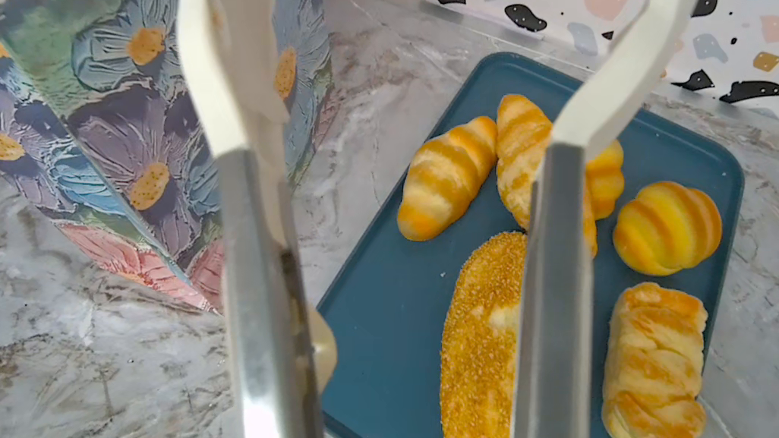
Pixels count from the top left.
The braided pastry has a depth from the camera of 13.3 inches.
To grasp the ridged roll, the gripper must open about 3.3 inches.
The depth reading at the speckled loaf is 12.8 inches.
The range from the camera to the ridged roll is 15.5 inches.
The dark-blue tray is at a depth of 15.5 inches.
